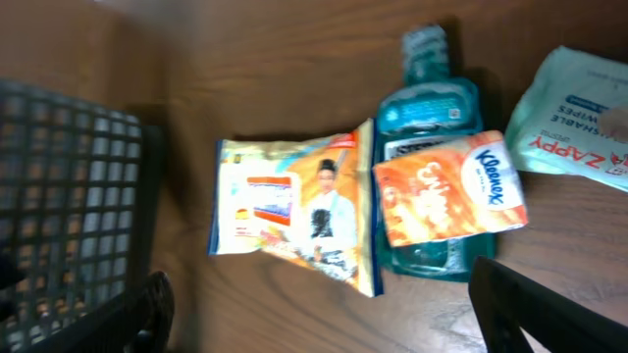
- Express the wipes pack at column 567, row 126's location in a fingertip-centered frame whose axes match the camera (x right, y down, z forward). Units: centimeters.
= (13.4, -6.0, 7.0)
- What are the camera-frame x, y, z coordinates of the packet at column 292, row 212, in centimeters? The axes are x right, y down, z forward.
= (-1.5, 3.1, 26.2)
